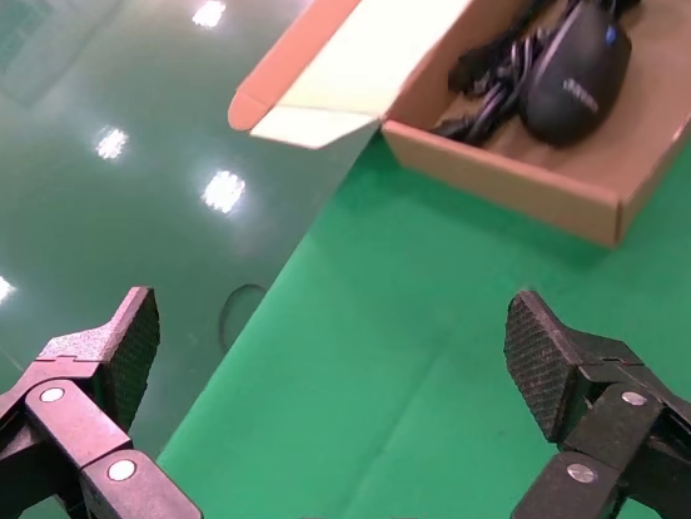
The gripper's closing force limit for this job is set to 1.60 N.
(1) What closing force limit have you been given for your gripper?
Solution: My gripper's closing force limit is 1.60 N.
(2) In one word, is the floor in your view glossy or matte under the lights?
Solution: Glossy
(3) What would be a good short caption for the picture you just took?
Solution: An open gripper faces a cardboard box with a black mouse and cable inside on a green surface.
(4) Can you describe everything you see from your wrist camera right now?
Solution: An open cardboard box sits on a green surface at the upper right, holding a black computer mouse and a bundled black cable. My two dark gripper fingers are spread apart at the lower left and lower right, with nothing between them. To the left, beyond the edge of the green surface, is a shiny green floor reflecting several bright lights.
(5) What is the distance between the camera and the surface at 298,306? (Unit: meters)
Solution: Maybe 0.444 m.
